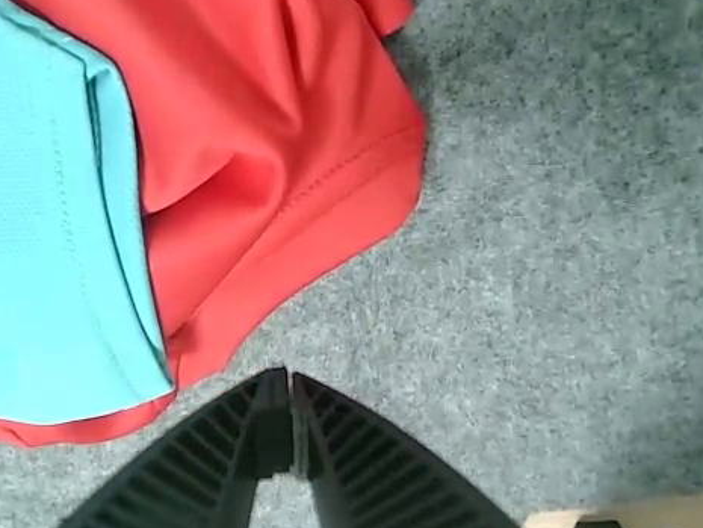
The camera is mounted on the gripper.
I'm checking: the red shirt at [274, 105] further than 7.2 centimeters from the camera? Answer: Yes
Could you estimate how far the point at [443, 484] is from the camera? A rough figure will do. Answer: 10 centimeters
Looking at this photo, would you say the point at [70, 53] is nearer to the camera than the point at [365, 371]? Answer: Yes
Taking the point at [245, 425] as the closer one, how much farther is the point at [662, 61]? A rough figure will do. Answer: 9 centimeters
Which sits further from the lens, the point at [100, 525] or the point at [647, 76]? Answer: The point at [647, 76]
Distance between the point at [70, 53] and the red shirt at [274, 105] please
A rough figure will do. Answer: 5 centimeters
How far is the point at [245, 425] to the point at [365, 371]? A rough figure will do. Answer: 13 centimeters
